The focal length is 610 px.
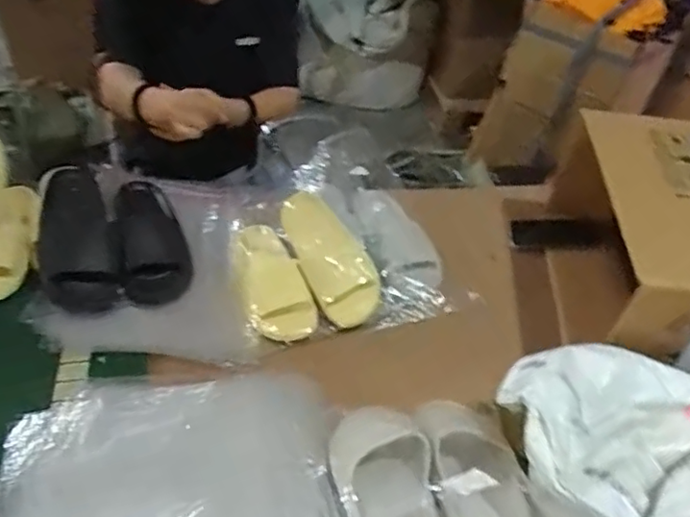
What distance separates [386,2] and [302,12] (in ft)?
1.070

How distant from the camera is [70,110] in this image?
2082 mm

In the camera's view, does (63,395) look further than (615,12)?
No

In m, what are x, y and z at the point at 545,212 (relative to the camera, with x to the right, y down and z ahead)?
(0.374, -0.085, 1.145)

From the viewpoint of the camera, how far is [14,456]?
706 millimetres

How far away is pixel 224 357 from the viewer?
86.9 centimetres

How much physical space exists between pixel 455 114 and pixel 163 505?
1.983 m

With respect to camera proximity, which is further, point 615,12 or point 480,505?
point 615,12

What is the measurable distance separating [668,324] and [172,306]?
0.677 metres

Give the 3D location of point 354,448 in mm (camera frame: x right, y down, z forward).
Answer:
(11, 223, 720)

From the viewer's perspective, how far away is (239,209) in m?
1.035

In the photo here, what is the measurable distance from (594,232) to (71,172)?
0.902 meters

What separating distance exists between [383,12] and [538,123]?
849mm

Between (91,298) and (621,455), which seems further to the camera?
(91,298)

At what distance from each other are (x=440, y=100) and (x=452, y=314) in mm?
1591

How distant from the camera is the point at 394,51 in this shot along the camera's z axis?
2.505 metres

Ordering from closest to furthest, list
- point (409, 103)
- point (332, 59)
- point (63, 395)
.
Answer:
1. point (63, 395)
2. point (332, 59)
3. point (409, 103)

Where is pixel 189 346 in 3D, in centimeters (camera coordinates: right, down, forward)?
(-22.3, 12.6, 88.1)

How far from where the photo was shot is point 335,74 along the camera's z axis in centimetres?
233.6

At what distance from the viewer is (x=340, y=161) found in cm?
108.9

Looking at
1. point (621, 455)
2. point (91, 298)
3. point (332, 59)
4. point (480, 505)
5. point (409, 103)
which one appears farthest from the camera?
point (409, 103)

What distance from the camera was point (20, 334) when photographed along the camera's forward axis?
2.682 ft

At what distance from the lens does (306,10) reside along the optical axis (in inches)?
88.65
